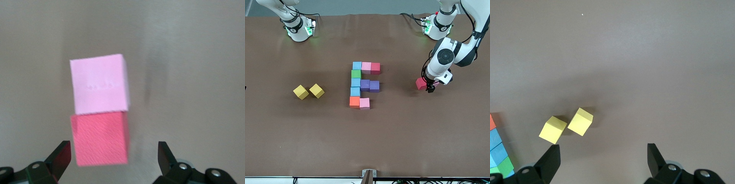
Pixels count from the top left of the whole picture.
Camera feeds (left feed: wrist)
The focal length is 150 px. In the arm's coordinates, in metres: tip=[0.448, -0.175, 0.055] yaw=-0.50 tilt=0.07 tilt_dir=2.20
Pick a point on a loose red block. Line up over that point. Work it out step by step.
Loose red block: at (99, 138)
Where the gripper would land: (114, 148)
Offset right in the picture ≈ -0.017 m
Offset up in the picture ≈ 0.011 m
Picture right, in the arm's axes = (cos(yaw), sin(yaw)) = (cos(-0.50), sin(-0.50)) = (0.878, -0.479)
Picture up, in the arm's axes = (-sin(yaw), cos(yaw)) = (0.479, 0.878)
Move = offset right · picture right + offset up · picture up = -0.017 · (0.878, -0.479) + 0.011 · (0.479, 0.878) = (-0.010, 0.018) m
Goal = tip + move = (0.448, -0.175) + (-0.010, 0.018) = (0.438, -0.157) m
Length of the move = √((-0.010)² + 0.018²) = 0.021 m
Lined up before the move (within 0.02 m)? 0.021 ≥ 0.02, so no
